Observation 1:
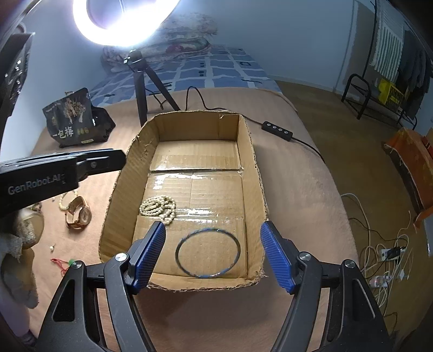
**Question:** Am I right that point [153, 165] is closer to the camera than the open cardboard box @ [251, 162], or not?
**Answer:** no

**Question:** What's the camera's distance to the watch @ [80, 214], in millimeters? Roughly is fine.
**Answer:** about 207 millimetres

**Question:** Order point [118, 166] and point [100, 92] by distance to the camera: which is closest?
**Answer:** point [118, 166]

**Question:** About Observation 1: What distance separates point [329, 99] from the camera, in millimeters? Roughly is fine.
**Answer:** about 1215 millimetres

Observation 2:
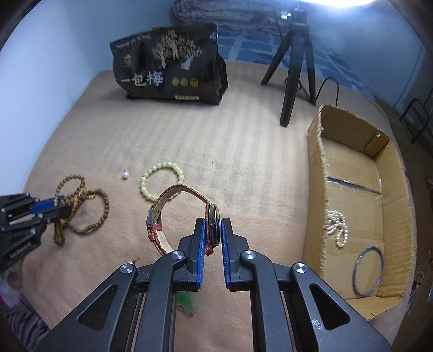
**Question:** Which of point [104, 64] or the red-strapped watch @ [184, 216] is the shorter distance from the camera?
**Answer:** the red-strapped watch @ [184, 216]

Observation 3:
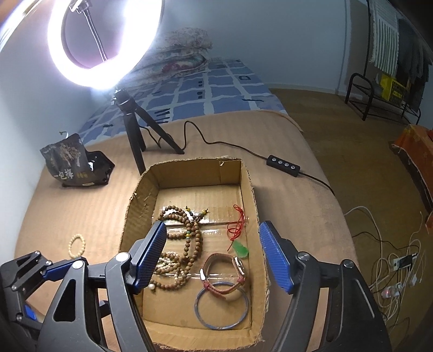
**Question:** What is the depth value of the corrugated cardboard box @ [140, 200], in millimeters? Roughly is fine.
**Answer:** about 252 millimetres

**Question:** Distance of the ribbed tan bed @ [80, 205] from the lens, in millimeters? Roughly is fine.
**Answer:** about 319 millimetres

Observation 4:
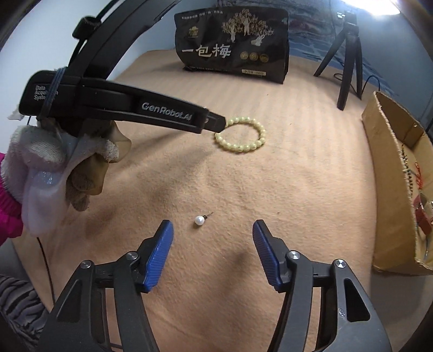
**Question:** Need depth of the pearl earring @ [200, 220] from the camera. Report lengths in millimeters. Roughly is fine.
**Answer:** about 143 millimetres

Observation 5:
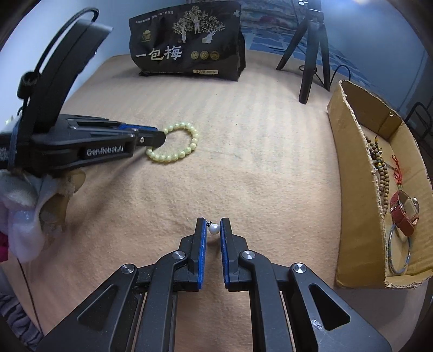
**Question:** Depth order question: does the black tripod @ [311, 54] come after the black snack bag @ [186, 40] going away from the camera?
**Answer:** no

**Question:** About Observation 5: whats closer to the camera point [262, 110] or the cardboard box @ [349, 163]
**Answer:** the cardboard box @ [349, 163]

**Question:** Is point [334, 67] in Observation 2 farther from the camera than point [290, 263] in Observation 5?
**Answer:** yes

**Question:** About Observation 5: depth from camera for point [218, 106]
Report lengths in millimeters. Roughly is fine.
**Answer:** about 215 millimetres

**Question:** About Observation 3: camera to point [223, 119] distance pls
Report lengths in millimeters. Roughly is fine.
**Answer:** about 455 millimetres

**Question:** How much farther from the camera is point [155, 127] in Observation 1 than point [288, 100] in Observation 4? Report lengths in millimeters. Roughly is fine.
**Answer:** 64 millimetres

